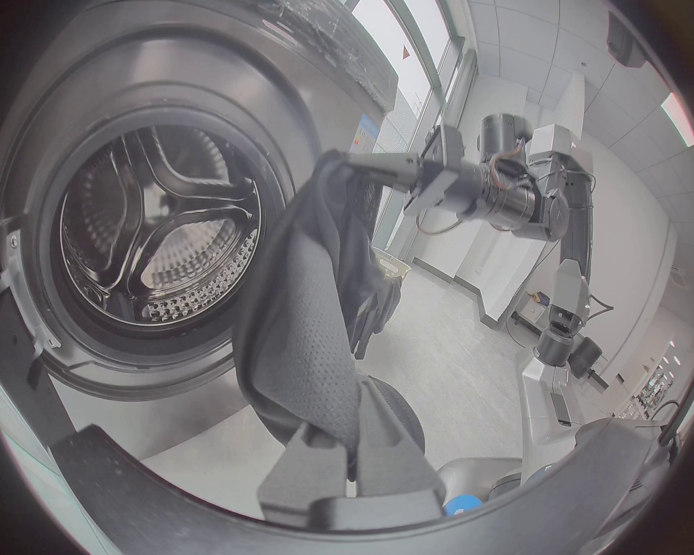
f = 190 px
1. How far back from the lens is the spot at (x=423, y=273)?
A. 2.1 m B. 1.0 m
A. 2.1 m
2. distance from camera to the spot at (x=417, y=242)?
A. 0.2 m B. 1.0 m C. 2.2 m D. 0.5 m
C. 2.2 m
3. In this image, which is closer: the spot at (x=351, y=183) or the spot at (x=219, y=342)?
A. the spot at (x=351, y=183) B. the spot at (x=219, y=342)
A. the spot at (x=351, y=183)
4. Which has the larger depth value, the spot at (x=467, y=229) or the spot at (x=463, y=318)?
A. the spot at (x=463, y=318) B. the spot at (x=467, y=229)
B. the spot at (x=467, y=229)
5. How far are the spot at (x=467, y=229) and the spot at (x=193, y=362) from each other?
A. 2.4 m B. 1.2 m
A. 2.4 m
6. The spot at (x=193, y=362) is how far from the camera? Use m. Round it.
0.2 m.
7. What's the distance between the spot at (x=423, y=273) and the spot at (x=463, y=318)?
A. 0.6 m B. 0.8 m C. 0.4 m
B. 0.8 m
8. Give the 3D distance separating the spot at (x=219, y=342) and the spot at (x=351, y=183).
A. 0.1 m B. 0.2 m C. 0.3 m
C. 0.3 m
